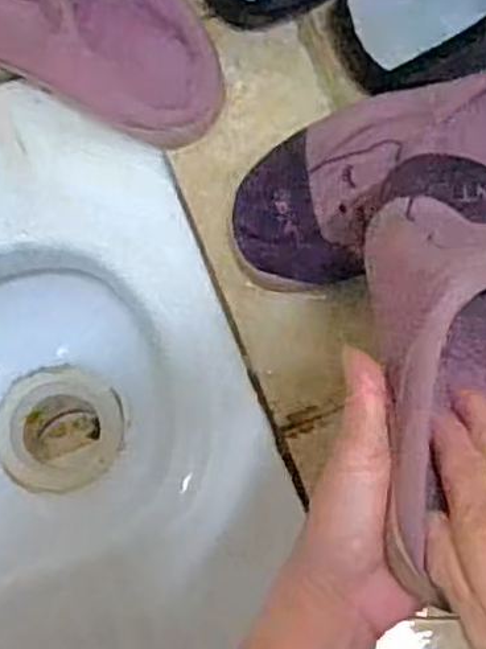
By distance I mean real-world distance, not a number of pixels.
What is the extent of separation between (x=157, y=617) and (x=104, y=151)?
31.3 cm

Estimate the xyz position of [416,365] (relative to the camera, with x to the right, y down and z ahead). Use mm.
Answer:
(74, 17, 356)

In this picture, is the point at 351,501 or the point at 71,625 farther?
the point at 71,625

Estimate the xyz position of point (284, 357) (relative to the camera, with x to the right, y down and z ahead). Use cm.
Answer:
(2.8, 2.2, 56.2)

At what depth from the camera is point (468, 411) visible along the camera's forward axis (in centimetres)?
37.2

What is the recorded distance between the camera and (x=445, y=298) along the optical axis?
1.177ft

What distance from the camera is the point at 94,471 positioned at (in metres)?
0.69

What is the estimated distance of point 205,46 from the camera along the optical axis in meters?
0.59

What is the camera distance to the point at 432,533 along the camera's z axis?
0.33 meters

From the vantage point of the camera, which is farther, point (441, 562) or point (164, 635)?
point (164, 635)

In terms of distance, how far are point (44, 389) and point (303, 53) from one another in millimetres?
328

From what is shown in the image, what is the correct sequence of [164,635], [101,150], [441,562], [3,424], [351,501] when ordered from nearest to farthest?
1. [441,562]
2. [351,501]
3. [164,635]
4. [101,150]
5. [3,424]

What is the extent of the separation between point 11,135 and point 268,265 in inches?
7.73

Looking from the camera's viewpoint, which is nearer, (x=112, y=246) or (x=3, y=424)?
(x=112, y=246)

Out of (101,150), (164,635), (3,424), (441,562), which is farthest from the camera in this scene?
(3,424)

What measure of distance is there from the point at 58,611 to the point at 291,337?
23.5 centimetres

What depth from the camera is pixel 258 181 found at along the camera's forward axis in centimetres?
57.5

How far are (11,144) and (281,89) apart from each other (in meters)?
0.19

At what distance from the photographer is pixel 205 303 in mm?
577

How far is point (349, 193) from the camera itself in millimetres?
559

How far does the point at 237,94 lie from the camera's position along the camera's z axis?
0.61m

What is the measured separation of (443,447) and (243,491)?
229mm

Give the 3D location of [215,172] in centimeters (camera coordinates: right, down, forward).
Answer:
(-1.7, -10.2, 59.4)
